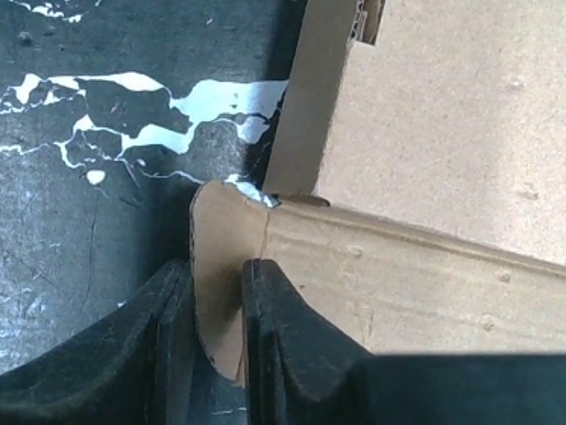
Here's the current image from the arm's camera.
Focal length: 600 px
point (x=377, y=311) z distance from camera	6 in.
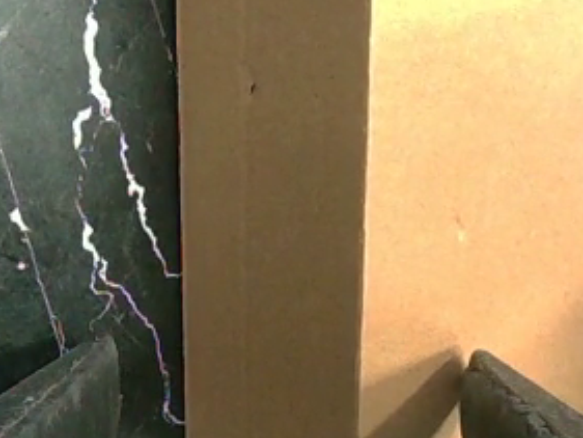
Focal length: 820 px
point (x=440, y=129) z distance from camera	5 in.
